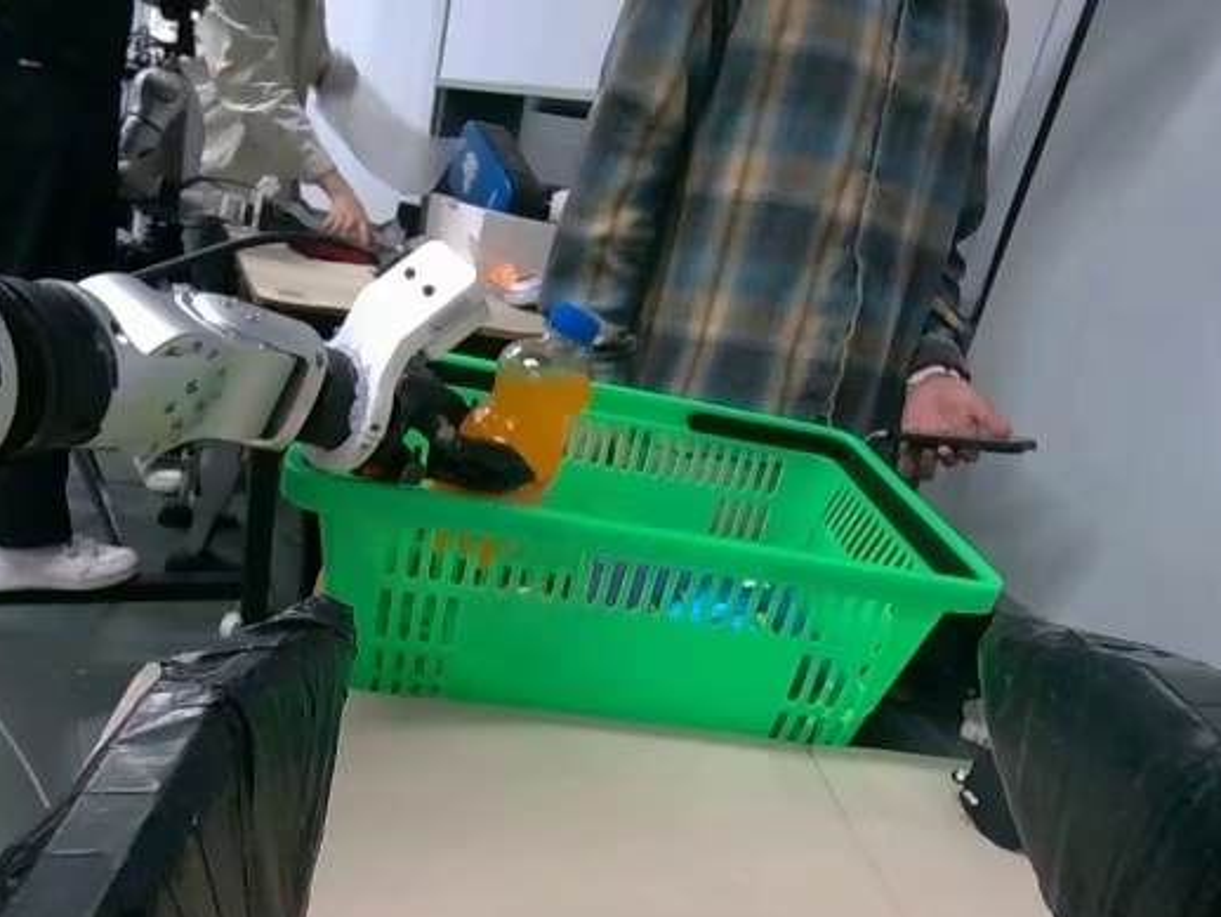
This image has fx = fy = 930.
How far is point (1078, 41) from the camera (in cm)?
109.9
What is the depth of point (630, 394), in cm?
75.1
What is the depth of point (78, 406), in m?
0.32
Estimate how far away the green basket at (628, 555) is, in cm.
54.5
